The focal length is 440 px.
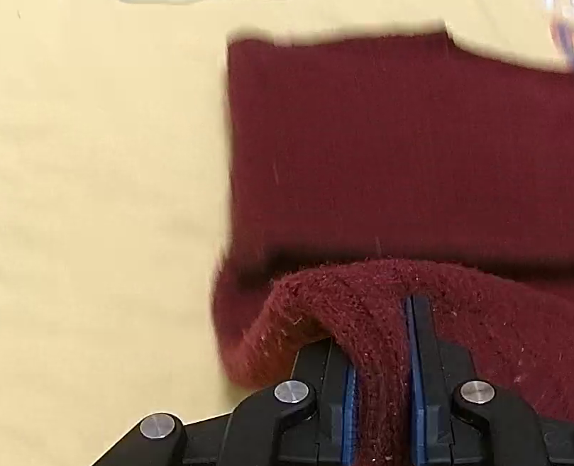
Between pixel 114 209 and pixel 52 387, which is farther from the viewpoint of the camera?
pixel 114 209

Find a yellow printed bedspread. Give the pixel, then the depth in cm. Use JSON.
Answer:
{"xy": [20, 155], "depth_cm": 31.7}

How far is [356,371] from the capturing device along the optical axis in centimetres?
8.9

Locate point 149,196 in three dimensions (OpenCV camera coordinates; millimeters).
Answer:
(-100, -24, 305)

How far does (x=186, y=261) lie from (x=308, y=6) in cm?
29.4

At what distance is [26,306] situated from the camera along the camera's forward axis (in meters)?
0.25

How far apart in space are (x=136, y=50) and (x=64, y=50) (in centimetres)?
8.4

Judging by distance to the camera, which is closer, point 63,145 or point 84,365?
point 84,365

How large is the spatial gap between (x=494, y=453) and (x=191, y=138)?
313mm

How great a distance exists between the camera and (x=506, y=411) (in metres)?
0.07

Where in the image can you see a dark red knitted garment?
[467, 155]

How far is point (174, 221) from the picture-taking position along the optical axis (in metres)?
0.29

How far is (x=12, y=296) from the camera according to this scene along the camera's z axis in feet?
0.84

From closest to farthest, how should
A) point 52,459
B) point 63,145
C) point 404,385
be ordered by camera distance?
1. point 404,385
2. point 52,459
3. point 63,145

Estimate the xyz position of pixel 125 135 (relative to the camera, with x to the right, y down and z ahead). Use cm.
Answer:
(-13.2, -7.4, 33.1)

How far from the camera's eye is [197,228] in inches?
11.52

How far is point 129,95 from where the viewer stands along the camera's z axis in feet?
1.15

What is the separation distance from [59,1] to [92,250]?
33.0 cm

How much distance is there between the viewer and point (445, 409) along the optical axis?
0.238 ft
